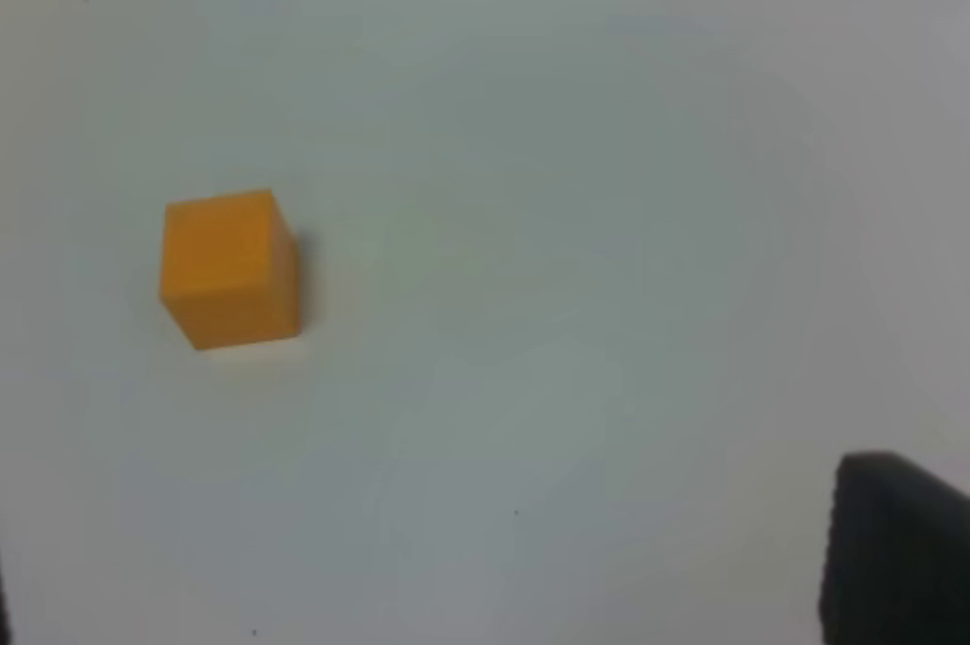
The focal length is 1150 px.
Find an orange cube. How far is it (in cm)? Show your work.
Position in the image: (230, 257)
Endpoints: (218, 198), (238, 345)
Span in pixels = √((238 - 218)² + (345 - 198)²) = 148 px
Real span ≈ 4.8 cm
Distance = focal length · real span / span in pixels = 1150 · 4.8 / 148 = 37.3 cm
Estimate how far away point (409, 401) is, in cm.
35.0
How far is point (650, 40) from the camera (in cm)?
42.2
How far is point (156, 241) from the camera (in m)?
0.405
